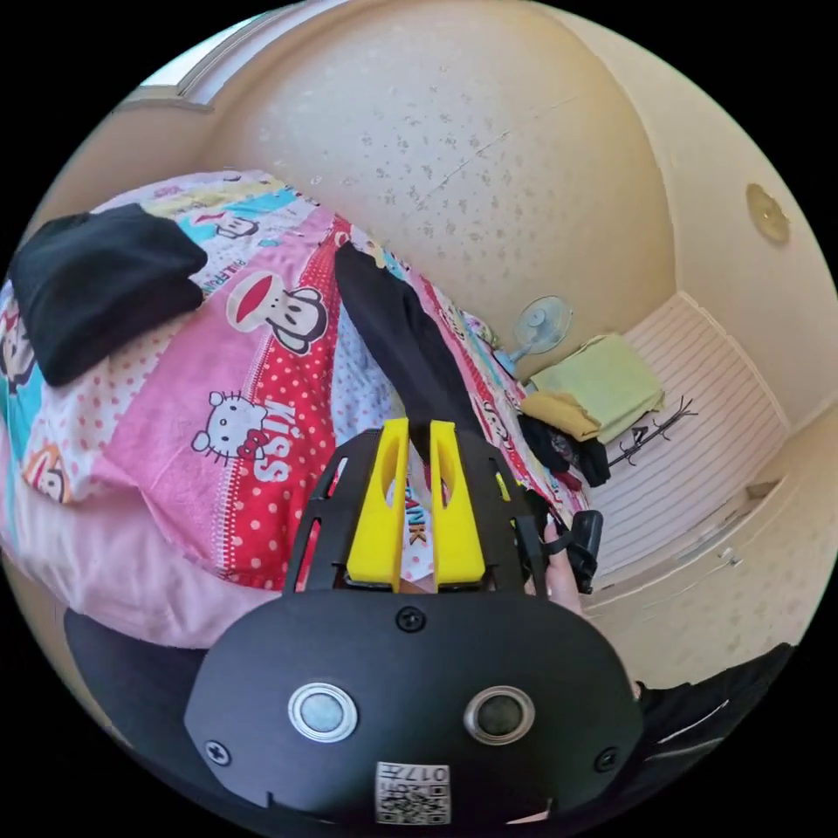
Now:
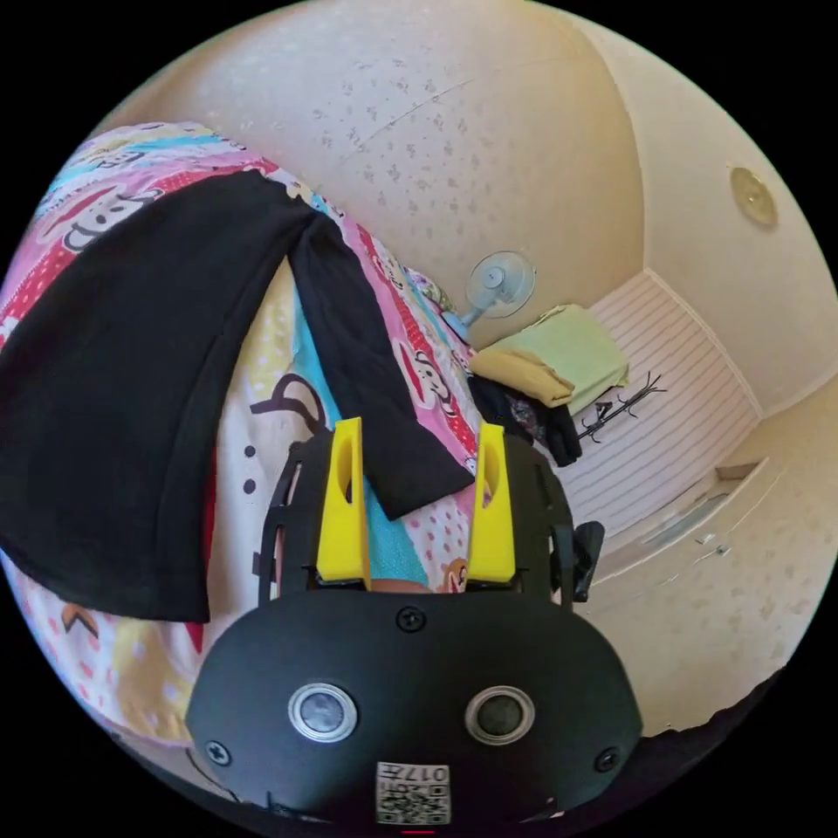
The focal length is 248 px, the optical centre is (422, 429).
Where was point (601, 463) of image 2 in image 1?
[637, 485]
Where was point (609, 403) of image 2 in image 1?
[645, 428]
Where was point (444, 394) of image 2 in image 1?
[504, 435]
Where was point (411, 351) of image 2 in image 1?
[481, 402]
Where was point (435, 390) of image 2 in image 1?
[498, 433]
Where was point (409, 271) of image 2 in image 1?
[465, 315]
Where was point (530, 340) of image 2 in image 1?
[570, 372]
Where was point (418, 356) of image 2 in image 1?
[485, 406]
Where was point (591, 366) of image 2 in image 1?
[628, 393]
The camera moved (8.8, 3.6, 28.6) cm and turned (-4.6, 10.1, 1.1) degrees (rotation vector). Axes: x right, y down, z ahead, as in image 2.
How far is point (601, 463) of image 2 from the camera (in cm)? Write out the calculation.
In image 1: (637, 485)
Lens distortion: too large to triangulate
Estimated depth ≈ 223.2 cm
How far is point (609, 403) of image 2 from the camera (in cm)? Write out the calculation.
In image 1: (645, 428)
Lens distortion: too large to triangulate
Estimated depth ≈ 208.7 cm
